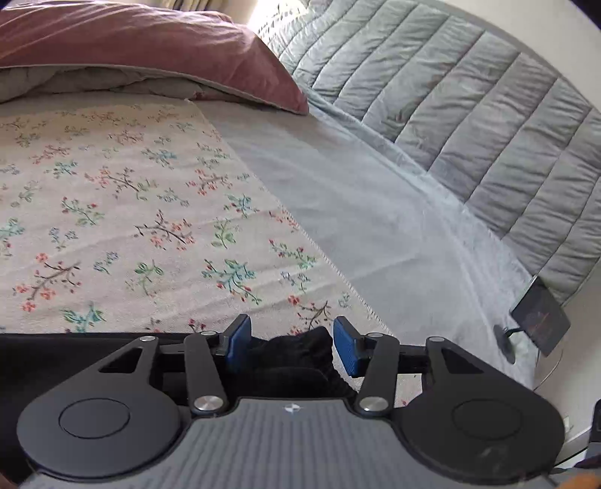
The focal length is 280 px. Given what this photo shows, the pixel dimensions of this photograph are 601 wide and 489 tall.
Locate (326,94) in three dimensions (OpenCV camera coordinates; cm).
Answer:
(12.2, -57.9, 86.3)

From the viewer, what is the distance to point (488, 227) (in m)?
0.580

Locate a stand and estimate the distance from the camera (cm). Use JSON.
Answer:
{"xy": [505, 345], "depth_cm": 35.0}

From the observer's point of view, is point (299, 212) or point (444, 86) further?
point (444, 86)

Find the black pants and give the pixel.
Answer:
(297, 357)

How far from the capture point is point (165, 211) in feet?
0.808

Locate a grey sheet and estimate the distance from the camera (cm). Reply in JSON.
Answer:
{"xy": [376, 196], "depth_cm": 51.2}

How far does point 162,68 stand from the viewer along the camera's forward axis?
0.406m

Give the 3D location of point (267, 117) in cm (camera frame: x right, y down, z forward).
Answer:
(-5.7, -32.1, 58.2)

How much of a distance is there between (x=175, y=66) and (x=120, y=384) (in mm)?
577

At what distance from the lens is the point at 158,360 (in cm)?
8.2

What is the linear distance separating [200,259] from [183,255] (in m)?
0.014

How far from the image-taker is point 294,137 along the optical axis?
1.798 ft

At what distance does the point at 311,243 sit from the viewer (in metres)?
0.312

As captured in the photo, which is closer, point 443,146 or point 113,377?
point 113,377

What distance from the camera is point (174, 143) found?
0.340 metres

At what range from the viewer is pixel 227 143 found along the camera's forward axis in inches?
15.81

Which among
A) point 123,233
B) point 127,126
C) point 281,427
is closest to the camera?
point 281,427

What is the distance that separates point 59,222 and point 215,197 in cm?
17.1

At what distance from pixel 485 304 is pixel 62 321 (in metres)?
0.563
